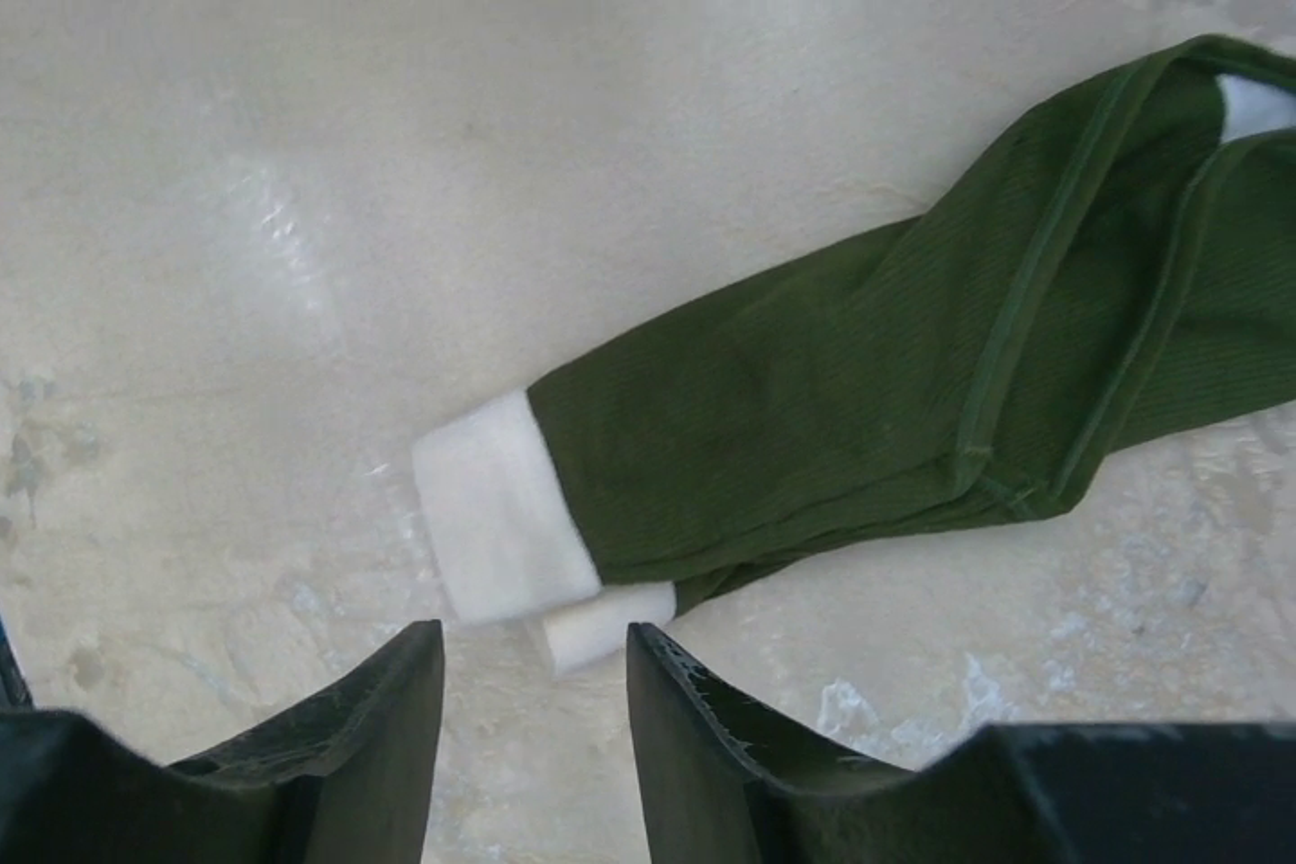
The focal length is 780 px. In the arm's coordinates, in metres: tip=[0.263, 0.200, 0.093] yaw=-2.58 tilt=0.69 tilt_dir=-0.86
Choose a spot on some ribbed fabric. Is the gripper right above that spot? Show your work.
Ribbed fabric: at (900, 387)
Going straight down, the gripper lands at: (563, 565)
Offset right in the picture ≈ 0.086 m
Offset up in the picture ≈ 0.046 m
Picture right, in the arm's axes = (cos(yaw), sin(yaw)) = (cos(-2.58), sin(-2.58)) = (-0.846, -0.533)
Picture up, in the arm's axes = (-sin(yaw), cos(yaw)) = (0.533, -0.846)
Move = offset right × picture right + offset up × picture up = 0.086 × (-0.846, -0.533) + 0.046 × (0.533, -0.846) = (-0.048, -0.085) m
New position = tip + move = (0.263, 0.200) + (-0.048, -0.085) = (0.215, 0.115) m
Distance to move = √((-0.048)² + (-0.085)²) = 0.098 m
Lined up (within 0.02 m)? 0.098 ≥ 0.02, so no
